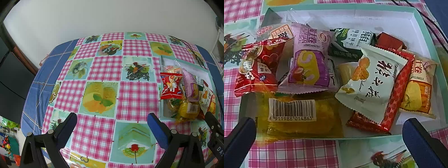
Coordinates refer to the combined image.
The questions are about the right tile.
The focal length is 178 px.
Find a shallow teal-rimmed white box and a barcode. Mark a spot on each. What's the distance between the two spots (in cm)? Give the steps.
Shallow teal-rimmed white box: at (422, 25), depth ~ 28.8 cm
Barcode: at (295, 117), depth ~ 17.2 cm
Offset across the image ~ 24.2 cm
Depth offset = 28.8 - 17.2 = 11.6 cm
Straight-line distance = sqrt(offset across the image**2 + depth offset**2) = sqrt(24.2**2 + 11.6**2) = 26.8 cm
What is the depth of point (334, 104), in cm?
19.4
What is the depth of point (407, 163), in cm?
19.1
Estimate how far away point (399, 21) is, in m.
0.32
